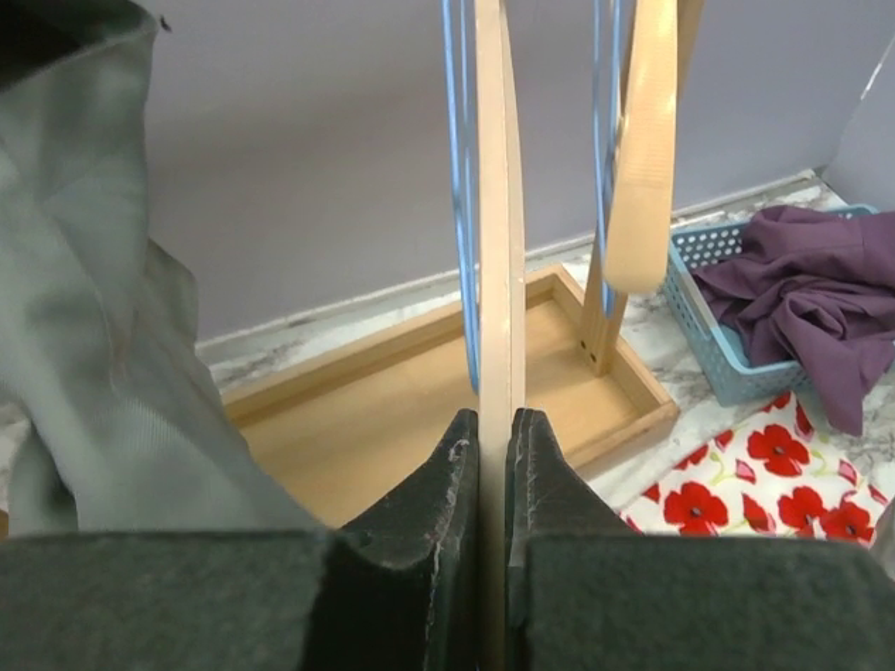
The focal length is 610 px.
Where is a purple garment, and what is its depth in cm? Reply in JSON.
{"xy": [817, 300], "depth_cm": 62.0}
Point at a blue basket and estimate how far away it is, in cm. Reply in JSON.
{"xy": [743, 382], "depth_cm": 63.5}
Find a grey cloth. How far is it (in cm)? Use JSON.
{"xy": [60, 295], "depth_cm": 17.2}
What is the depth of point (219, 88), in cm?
49.9
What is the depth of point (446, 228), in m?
0.734
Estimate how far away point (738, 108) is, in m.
0.791
